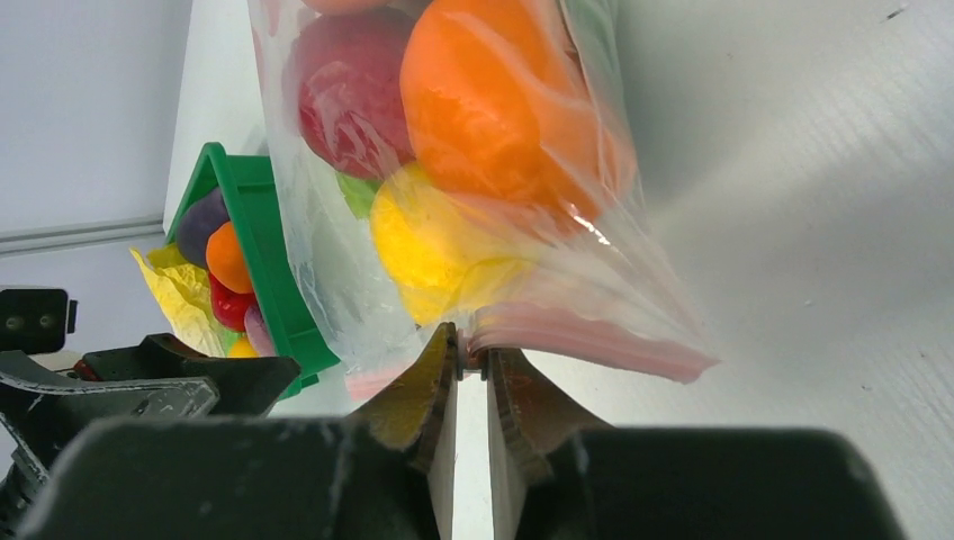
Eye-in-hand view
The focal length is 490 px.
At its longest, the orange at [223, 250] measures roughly 59 millimetres.
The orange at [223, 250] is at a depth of 451 millimetres.
